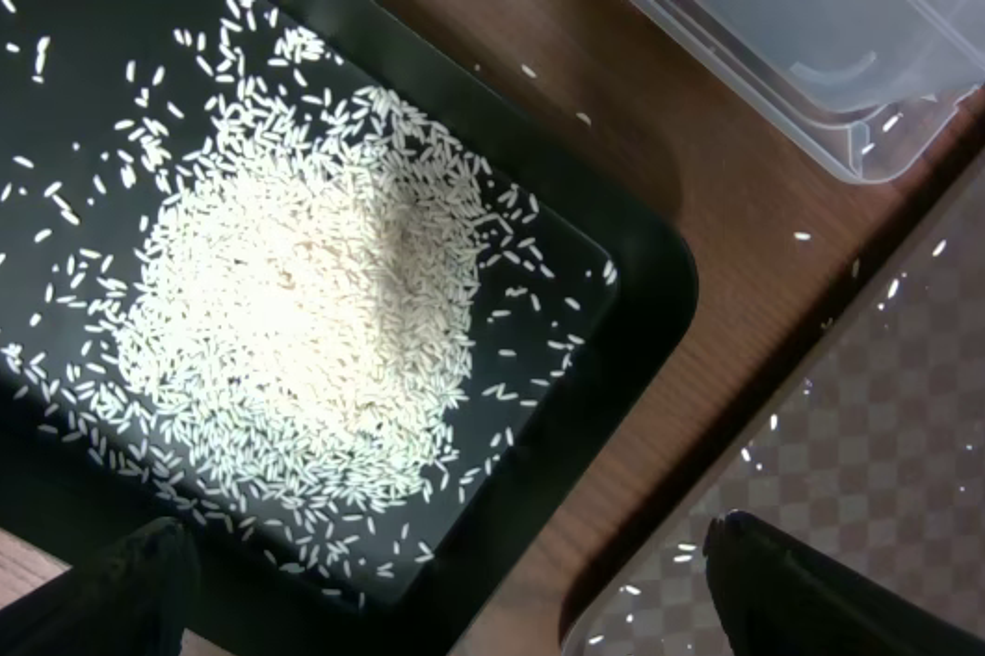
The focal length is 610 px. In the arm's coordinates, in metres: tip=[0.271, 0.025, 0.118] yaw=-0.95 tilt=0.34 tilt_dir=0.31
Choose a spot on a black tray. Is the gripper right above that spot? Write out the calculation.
Black tray: pixel (30, 484)
Spot straight below the gripper: (408, 384)
Error right in the picture ≈ -0.124 m
Error up in the picture ≈ -0.029 m
Picture right, in the arm's axes = (cos(yaw), sin(yaw)) = (cos(-0.95), sin(-0.95)) = (0.582, -0.813)
Picture up, in the arm's axes = (-sin(yaw), cos(yaw)) = (0.813, 0.582)
Move = error right · picture right + error up · picture up = -0.124 · (0.582, -0.813) + (-0.029) · (0.813, 0.582) = (-0.096, 0.084) m
New position = tip + move = (0.271, 0.025) + (-0.096, 0.084) = (0.175, 0.109) m
Length of the move = √((-0.096)² + 0.084²) = 0.128 m
Lined up (within 0.02 m)? 0.128 ≥ 0.02, so no
